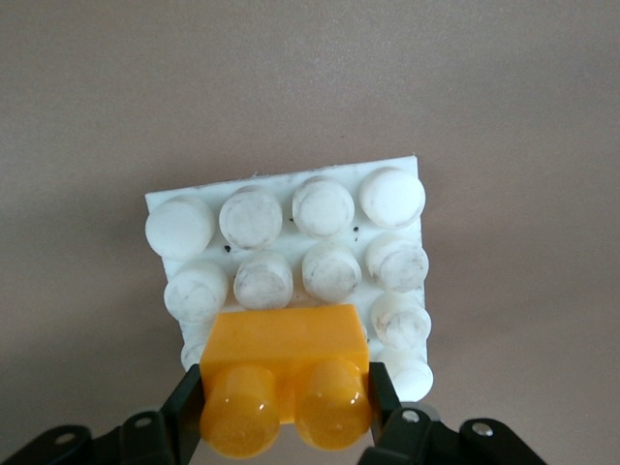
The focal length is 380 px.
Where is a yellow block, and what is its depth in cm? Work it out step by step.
Pixel: (292, 365)
Endpoints: (203, 387), (367, 376)
Apparent span = √((367 - 203)² + (387 - 376)²) = 164 px
Actual span ≈ 6.0 cm
Depth = focal length × actual span / apparent span = 380 × 6.0 / 164 = 13.9 cm
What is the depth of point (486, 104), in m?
0.17
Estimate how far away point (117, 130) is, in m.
0.16
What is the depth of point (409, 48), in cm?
16.2
